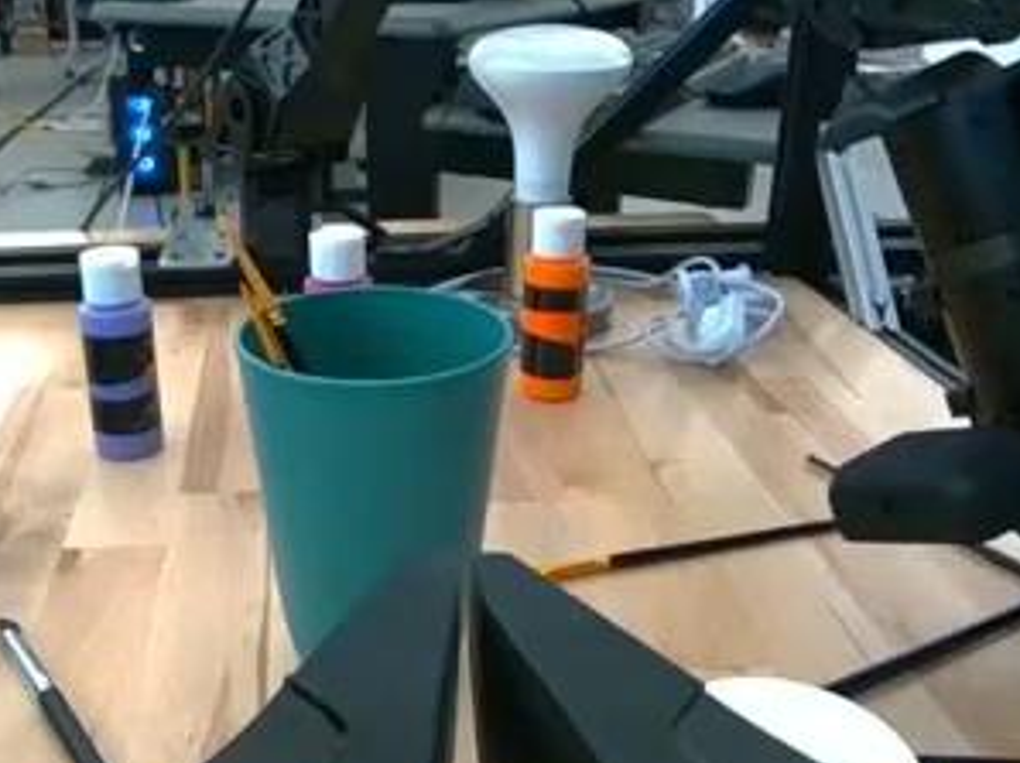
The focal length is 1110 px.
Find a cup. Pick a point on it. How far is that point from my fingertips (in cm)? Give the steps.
Where the fingertips would meet: at (461, 594), depth ≈ 11.0 cm
Cup: at (374, 425), depth ≈ 33.2 cm
Ahead = object depth - fingertip depth = 33.2 - 11.0 = 22.2 cm
Right of the fingertips ≈ -0.5 cm
Down from the fingertips ≈ -1.1 cm
Total distance = √(ahead² + right² + down²) = √(22.2² + (-0.5)² + (-1.1)²) = 22.2 cm
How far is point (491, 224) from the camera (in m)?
0.802
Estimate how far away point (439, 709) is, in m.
0.073
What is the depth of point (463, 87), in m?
1.048
